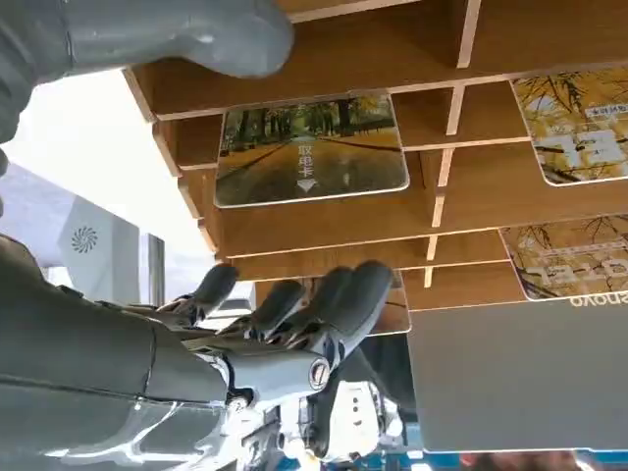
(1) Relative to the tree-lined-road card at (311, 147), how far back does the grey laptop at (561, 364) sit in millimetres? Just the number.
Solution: 254
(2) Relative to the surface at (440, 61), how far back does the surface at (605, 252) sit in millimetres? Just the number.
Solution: 41
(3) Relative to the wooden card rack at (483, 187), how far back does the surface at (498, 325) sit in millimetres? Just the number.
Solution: 204
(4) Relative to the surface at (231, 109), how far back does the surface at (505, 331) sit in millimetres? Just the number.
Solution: 259
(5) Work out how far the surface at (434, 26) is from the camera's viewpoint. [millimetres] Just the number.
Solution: 141
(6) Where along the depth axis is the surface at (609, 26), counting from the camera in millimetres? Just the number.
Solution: 136
